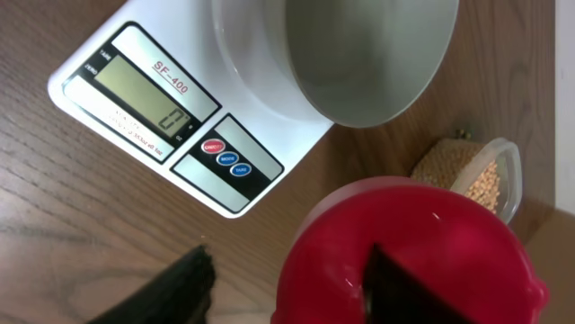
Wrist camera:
To get the display @ x=120, y=77 out of the picture by the shortest sideways route, do I slide it left or right? Format: JSON
Answer:
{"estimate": "left"}
Swinging the camera left or right: which one points it more at the display @ x=120, y=77? Format: JSON
Answer:
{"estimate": "left"}
Is it false that the white scale @ x=150, y=84 sits left of the photo's centre? Format: JSON
Answer:
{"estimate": "no"}
Should the camera pan left to bring the white scale @ x=150, y=84 to the centre of the shot? Format: JSON
Answer:
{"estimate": "yes"}
